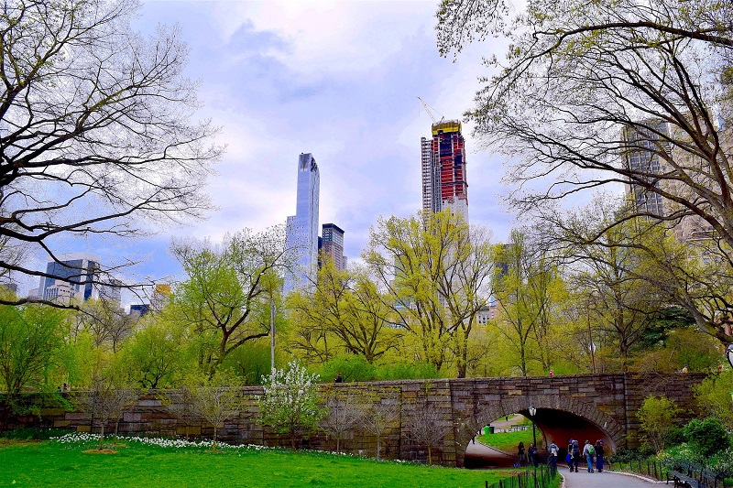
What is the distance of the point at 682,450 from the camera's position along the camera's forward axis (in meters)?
16.7

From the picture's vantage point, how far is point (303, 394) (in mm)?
20750

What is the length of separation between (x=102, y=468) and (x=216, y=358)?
12.2m

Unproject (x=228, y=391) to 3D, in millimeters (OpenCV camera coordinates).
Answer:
(-5032, 5383, 20016)

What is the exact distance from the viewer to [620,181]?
11.7 meters

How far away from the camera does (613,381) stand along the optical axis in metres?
23.1

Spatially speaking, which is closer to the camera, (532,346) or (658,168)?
(658,168)

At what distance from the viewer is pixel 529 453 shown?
973 inches

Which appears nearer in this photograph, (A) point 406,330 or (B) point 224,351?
(B) point 224,351

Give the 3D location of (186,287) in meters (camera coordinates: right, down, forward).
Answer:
(-8.43, 2.06, 25.69)

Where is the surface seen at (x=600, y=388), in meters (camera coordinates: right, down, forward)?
(9.82, 6.07, 23.02)

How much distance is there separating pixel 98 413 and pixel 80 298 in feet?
69.0

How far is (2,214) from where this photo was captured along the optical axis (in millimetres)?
11016

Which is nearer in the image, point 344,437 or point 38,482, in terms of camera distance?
point 38,482

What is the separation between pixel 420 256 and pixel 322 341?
28.1ft

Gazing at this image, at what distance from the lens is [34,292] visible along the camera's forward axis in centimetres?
1997

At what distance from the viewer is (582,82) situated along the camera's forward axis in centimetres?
1102

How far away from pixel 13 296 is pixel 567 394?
24.3 metres

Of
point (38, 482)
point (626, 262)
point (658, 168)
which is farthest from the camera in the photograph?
point (626, 262)

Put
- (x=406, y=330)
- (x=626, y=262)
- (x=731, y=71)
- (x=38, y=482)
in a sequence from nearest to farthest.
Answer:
(x=731, y=71)
(x=38, y=482)
(x=626, y=262)
(x=406, y=330)

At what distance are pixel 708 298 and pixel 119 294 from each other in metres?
15.9

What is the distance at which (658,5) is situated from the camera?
30.2 ft

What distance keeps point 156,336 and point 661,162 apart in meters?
22.8
